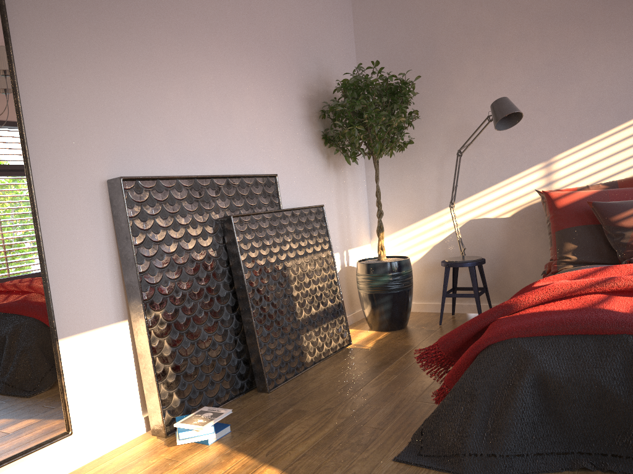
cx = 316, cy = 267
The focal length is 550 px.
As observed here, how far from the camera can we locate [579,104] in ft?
12.8

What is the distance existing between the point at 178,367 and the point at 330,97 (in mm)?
2576

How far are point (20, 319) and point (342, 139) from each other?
2541 mm

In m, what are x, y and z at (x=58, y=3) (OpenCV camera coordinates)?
(-1.10, -1.13, 2.34)

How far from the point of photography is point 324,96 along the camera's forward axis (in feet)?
13.9

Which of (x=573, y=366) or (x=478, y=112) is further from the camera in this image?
(x=478, y=112)

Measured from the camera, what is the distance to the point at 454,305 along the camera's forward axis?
4.49 metres

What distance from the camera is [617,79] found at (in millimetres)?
3770

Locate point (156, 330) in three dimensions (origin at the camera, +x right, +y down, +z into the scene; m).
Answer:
(-0.76, 0.30, 2.61)

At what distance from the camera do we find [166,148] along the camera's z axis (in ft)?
9.35

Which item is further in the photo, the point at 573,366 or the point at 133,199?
the point at 133,199

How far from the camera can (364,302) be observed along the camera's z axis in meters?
4.21

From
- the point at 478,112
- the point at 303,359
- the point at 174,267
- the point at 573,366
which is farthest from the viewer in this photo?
the point at 478,112

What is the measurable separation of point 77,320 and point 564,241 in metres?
2.82

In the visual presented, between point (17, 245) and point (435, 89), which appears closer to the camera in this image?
point (17, 245)

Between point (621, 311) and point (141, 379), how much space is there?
2.14 m

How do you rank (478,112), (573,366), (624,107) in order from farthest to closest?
(478,112) → (624,107) → (573,366)

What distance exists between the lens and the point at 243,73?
340 centimetres

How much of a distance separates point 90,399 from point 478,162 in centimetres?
329

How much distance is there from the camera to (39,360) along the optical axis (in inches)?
87.6

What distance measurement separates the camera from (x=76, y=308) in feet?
7.84

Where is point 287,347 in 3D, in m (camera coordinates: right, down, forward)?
(-0.18, 0.48, 3.30)

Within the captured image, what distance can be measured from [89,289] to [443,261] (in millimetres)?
2695
